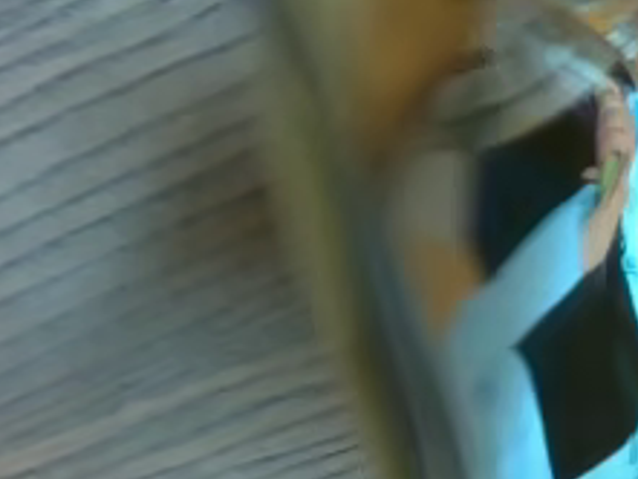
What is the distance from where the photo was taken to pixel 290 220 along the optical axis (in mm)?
280

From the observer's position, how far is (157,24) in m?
0.267

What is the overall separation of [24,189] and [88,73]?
0.117 ft

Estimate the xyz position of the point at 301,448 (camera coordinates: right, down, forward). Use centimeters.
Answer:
(-0.4, 6.4, 29.2)

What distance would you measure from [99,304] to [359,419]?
3.29 inches

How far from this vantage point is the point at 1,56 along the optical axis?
0.265 metres

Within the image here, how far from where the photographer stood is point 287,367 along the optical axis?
0.287 m

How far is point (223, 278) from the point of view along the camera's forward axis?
281mm

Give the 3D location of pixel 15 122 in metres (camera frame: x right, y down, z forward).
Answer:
(-0.079, -0.031, 0.269)

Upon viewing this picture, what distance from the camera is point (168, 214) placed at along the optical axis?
0.907 feet

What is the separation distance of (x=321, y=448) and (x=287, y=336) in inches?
1.49

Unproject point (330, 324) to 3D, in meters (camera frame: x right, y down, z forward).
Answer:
(0.004, 0.026, 0.286)

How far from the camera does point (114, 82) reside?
269 mm

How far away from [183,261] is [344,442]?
0.245 feet

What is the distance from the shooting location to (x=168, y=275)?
27.9 cm

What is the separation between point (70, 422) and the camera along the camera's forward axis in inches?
11.17
